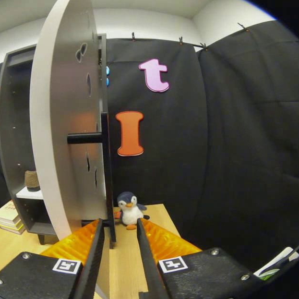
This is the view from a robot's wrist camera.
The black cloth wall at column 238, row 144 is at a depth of 76.3 centimeters.
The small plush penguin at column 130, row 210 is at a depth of 70.1 centimeters.
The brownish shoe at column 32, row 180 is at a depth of 41.6 centimeters.
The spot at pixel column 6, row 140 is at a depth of 35.3 centimeters.
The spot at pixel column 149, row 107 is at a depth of 84.6 centimeters.
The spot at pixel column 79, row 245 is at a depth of 8.3 centimeters.
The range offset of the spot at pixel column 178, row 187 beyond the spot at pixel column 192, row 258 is 88.9 centimeters.
